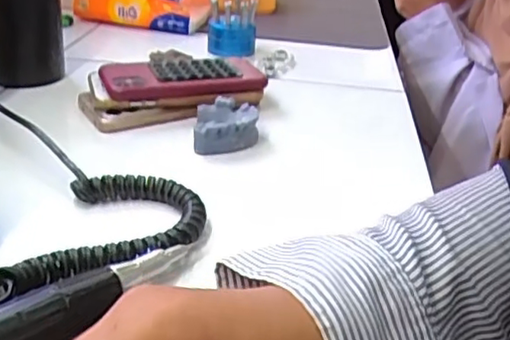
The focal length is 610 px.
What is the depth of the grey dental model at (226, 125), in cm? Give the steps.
Edges: (193, 129), (258, 129)
Real size ≈ 5.6 cm
Apparent size = 258 − 193 = 65 px
Depth = focal length × real size / apparent size = 610 × 5.6 / 65 = 52.6 cm
